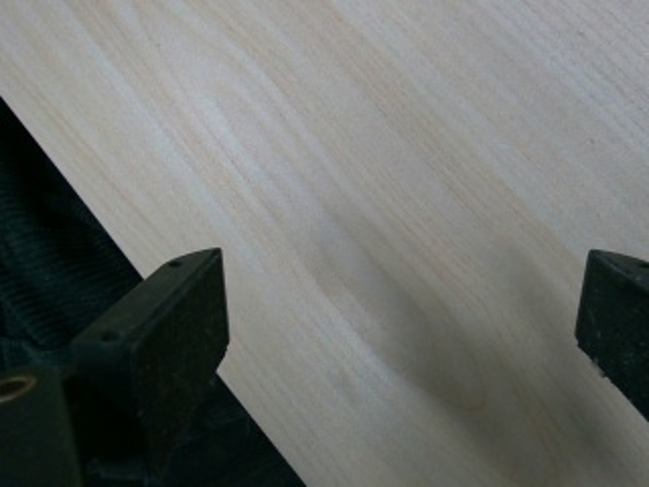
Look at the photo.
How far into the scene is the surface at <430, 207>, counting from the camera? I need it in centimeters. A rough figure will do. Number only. 12
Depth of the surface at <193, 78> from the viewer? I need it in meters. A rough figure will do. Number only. 0.15
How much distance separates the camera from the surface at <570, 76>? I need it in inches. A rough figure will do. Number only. 4
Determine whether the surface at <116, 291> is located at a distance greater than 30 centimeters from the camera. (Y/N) N
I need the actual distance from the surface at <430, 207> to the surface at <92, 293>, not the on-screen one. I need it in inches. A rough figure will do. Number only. 5
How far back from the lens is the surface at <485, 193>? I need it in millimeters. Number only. 119
